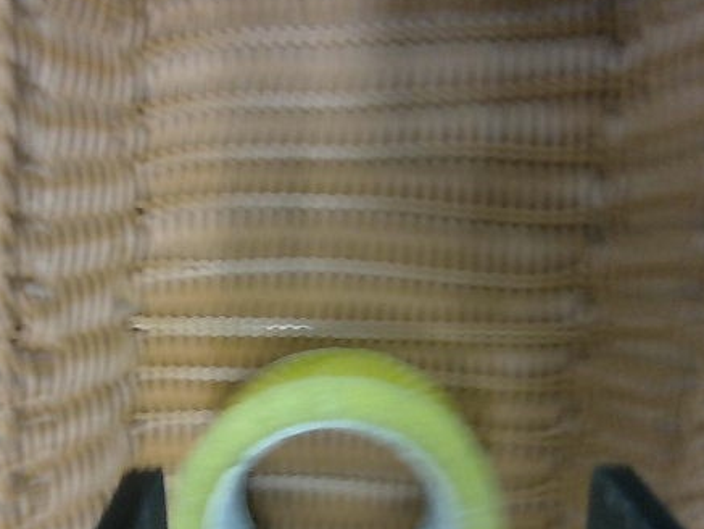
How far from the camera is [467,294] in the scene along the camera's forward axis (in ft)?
0.89

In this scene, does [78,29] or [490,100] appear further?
[490,100]

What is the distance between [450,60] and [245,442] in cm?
14.6

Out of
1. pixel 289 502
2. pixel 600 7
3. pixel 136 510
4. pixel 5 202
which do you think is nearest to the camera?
pixel 136 510

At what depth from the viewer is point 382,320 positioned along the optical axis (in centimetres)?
27.4

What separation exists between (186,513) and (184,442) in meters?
0.04

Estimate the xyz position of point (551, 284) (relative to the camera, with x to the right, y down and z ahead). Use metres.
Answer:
(0.071, 0.007, 0.272)

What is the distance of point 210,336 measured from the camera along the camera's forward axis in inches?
10.86

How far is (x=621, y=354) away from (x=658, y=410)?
0.085 ft

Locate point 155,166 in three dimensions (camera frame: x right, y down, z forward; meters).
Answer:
(-0.071, -0.035, 0.271)

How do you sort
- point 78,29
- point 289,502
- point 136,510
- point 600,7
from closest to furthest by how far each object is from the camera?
point 136,510 → point 78,29 → point 600,7 → point 289,502

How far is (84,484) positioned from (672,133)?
0.22 metres

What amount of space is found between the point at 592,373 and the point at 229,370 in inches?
5.15

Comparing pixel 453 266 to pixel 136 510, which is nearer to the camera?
pixel 136 510

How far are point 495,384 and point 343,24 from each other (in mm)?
138

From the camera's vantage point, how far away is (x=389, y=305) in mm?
274

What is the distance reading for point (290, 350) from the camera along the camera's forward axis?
27.6 centimetres

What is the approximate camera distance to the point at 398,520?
11.11 inches

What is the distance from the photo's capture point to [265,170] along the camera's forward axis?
0.886 feet

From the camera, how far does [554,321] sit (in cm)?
27.3

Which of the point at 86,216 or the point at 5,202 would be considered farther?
the point at 86,216

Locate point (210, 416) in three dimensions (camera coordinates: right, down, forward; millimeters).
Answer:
(-53, 57, 279)

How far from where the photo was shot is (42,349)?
0.756 feet
